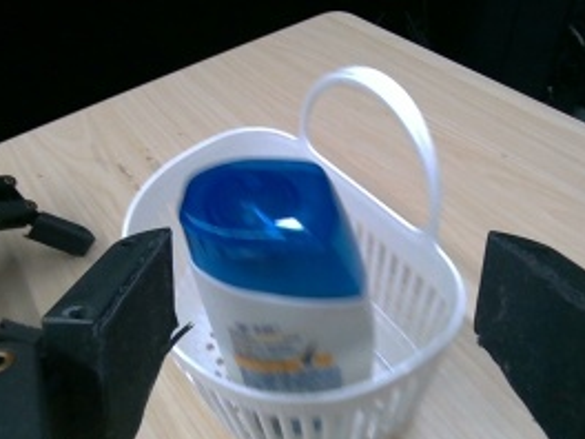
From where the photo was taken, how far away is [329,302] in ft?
0.473

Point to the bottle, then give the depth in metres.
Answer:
(280, 262), 0.131 metres

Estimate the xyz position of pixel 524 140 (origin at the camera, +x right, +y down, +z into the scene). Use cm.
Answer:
(19.1, -6.5, 40.4)

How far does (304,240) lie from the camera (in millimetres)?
129

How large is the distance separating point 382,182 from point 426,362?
8.79 inches

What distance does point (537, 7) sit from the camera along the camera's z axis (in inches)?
46.51

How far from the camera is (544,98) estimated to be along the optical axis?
131.8 centimetres

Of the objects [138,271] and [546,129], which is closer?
[138,271]

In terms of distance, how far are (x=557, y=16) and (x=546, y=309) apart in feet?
4.338

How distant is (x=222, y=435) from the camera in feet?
0.830

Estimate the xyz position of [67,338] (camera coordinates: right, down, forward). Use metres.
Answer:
(-0.031, 0.016, 0.065)

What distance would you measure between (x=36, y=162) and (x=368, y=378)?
361 mm

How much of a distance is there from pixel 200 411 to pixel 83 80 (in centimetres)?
83.5

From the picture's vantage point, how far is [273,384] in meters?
0.174

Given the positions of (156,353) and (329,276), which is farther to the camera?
(329,276)

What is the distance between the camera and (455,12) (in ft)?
4.421

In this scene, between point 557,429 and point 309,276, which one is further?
point 309,276

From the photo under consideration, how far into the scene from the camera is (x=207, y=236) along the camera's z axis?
0.129 metres
